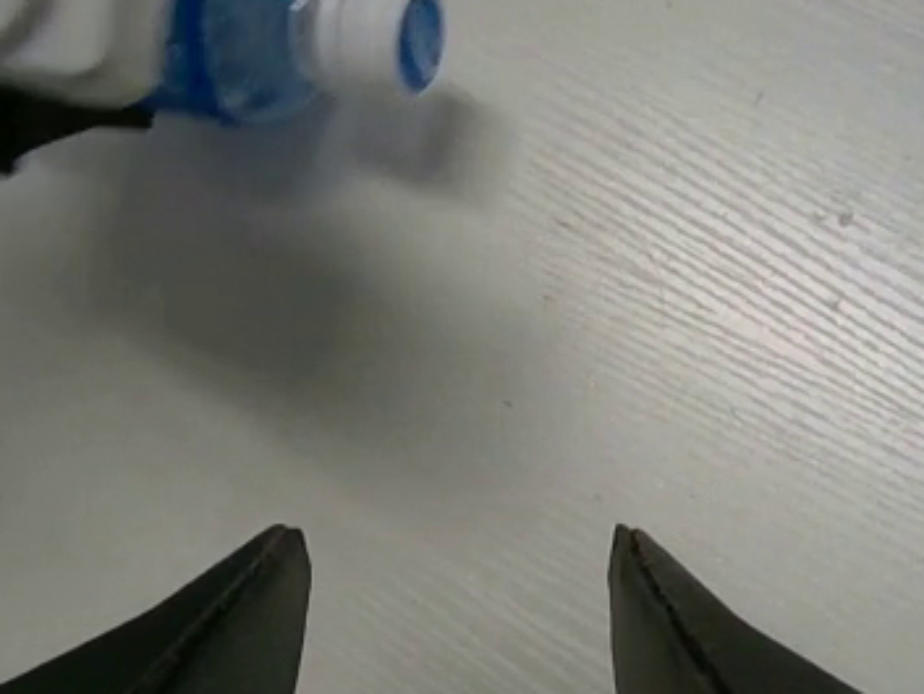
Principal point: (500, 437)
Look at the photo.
Estimate the bottle's position minus the fingertip point, component-wise along the camera axes x right, y up, z backward, in cm.
=> (-4.8, 11.8, -10.3)
